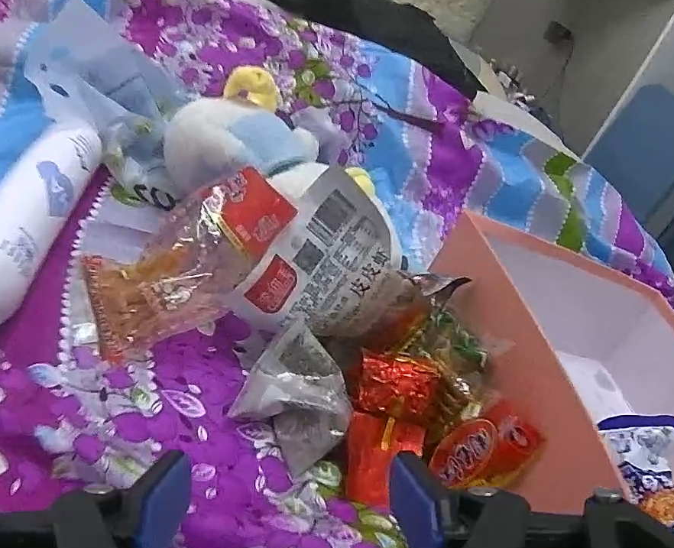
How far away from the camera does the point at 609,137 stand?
73.87 inches

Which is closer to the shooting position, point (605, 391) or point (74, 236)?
point (74, 236)

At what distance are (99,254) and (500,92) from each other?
5.059ft

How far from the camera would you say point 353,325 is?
385 mm

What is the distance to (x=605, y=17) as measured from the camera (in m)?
1.91

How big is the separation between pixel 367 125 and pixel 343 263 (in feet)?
1.14

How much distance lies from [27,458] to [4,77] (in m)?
0.42

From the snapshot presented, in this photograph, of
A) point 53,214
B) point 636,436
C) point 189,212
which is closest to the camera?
point 53,214

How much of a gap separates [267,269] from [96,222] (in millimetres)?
167

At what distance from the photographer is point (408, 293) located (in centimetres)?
38.8

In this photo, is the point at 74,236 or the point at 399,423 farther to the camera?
the point at 74,236

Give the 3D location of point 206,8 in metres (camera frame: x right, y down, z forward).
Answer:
(-0.146, -0.316, 0.609)

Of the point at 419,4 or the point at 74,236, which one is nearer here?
the point at 74,236

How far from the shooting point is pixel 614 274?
0.57 metres

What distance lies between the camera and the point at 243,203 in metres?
0.41

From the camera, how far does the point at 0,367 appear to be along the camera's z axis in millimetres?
273

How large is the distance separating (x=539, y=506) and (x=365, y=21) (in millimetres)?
761

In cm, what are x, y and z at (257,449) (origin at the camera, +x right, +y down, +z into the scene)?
(-4.8, 10.7, 33.6)

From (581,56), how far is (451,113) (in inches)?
63.68

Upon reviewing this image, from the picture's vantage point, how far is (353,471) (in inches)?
13.53

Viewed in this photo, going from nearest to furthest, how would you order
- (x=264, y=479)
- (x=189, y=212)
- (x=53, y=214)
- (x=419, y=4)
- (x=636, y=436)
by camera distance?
(x=264, y=479), (x=53, y=214), (x=189, y=212), (x=636, y=436), (x=419, y=4)

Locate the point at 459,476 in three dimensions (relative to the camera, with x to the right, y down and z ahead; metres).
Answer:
(0.082, 0.131, 0.353)

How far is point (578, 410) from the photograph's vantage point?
1.032 feet
